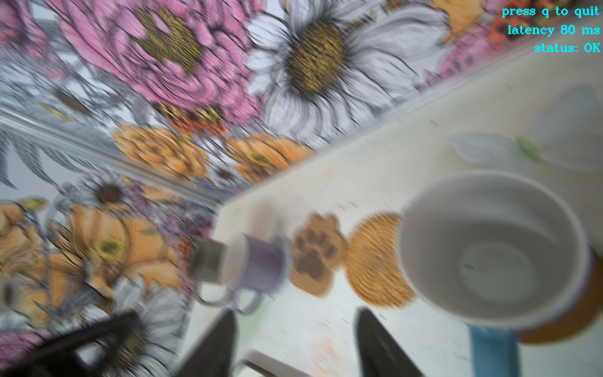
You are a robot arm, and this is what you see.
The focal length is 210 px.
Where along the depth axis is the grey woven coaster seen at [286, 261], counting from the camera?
Depth: 15.5 inches.

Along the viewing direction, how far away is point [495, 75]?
I'd estimate 9.8 inches.

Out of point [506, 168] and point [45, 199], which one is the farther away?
Point [45, 199] lies farther out.

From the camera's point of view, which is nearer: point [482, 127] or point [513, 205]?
I'd say point [513, 205].

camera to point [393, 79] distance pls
That's 13.0 inches.

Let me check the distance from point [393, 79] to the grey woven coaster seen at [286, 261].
They're about 13.2 inches apart.

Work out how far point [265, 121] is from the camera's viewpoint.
Somewhere near 17.4 inches.

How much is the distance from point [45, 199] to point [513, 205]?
My estimate is 34.7 inches.

